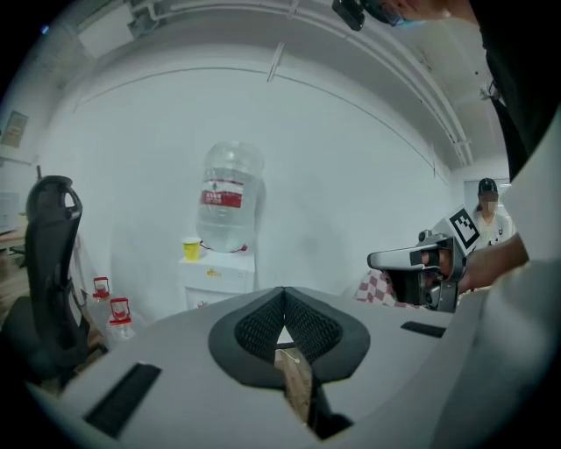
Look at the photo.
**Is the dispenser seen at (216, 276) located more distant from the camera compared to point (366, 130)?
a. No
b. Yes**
a.

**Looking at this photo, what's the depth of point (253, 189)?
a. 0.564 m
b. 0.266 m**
a.

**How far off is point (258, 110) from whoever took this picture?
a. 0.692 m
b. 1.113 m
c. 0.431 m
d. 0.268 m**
a.

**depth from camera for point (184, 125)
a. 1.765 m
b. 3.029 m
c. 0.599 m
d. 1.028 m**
c.

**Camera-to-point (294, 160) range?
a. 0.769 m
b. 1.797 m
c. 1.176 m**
a.

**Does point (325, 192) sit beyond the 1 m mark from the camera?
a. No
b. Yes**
a.

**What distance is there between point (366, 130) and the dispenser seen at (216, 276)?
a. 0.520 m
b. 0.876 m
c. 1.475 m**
c.

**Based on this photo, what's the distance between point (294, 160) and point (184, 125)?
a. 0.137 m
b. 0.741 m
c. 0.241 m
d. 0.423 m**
b.

